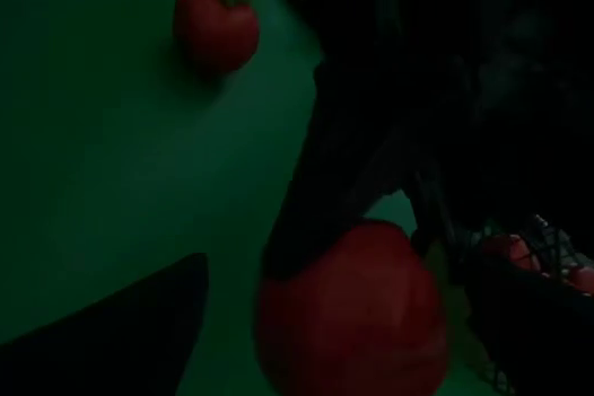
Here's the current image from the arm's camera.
Along the hand's own axes, what displacement gets it to the red tomato near (x=352, y=336)? Write numbers in words.
=> Right by zero centimetres / down by two centimetres / back by one centimetre
How would you describe where the apple near (x=215, y=26) is, relative to the fingers, on all three gripper axes? Write numbers in words.
=> Left by eight centimetres / up by eight centimetres / forward by twenty-one centimetres
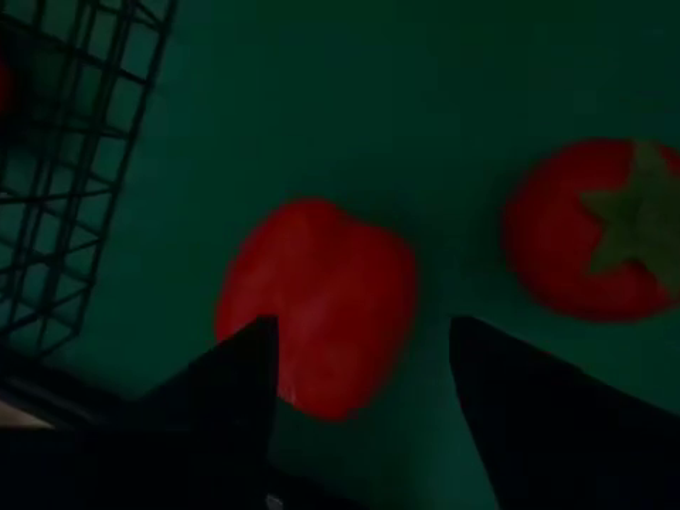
Along the hand's own axes, what displacement gets it to the round red tomato near (x=662, y=262)? Write numbers in words.
=> Right by nine centimetres / up by one centimetre / forward by three centimetres
